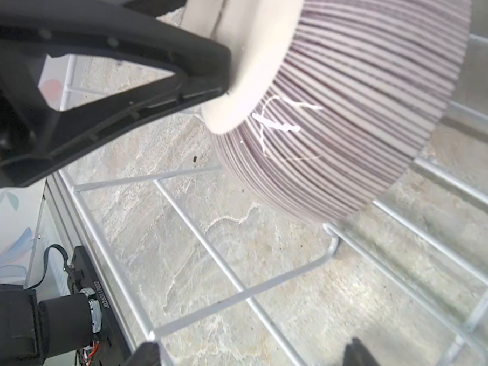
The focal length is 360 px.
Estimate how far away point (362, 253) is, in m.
0.20
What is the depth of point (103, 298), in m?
0.46
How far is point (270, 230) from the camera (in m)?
0.26
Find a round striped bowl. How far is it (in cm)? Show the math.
Location: (341, 123)
Endpoints: (292, 40), (448, 101)
Size in pixels = √((448 − 292)² + (101 − 40)²) = 168 px
Real size ≈ 4.3 cm
Distance from the camera = focal length × real size / size in pixels = 360 × 4.3 / 168 = 9.2 cm
